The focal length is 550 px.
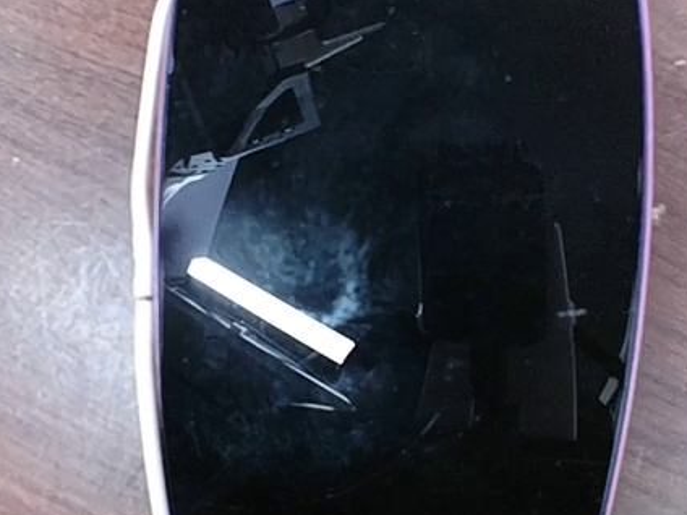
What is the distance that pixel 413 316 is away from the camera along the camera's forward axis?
0.077 m

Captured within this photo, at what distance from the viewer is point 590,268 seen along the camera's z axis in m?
0.073

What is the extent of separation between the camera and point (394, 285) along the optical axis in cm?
7.8

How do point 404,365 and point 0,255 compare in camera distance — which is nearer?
point 404,365

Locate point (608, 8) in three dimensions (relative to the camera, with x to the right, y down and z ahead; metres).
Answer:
(0.040, -0.038, 0.071)

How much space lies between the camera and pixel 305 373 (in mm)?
79

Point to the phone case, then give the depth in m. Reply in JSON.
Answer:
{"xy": [149, 297], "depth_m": 0.084}

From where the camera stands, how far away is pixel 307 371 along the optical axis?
3.12 inches

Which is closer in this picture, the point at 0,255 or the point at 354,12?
the point at 354,12

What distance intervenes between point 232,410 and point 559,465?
51mm

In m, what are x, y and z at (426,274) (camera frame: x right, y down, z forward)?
(0.012, 0.002, 0.077)

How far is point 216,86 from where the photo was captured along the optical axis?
81mm

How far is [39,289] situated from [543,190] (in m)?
0.096

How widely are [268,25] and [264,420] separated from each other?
61 millimetres

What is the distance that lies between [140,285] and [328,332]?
1.25 inches

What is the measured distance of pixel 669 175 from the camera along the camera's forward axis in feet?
0.300

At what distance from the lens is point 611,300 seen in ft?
0.240
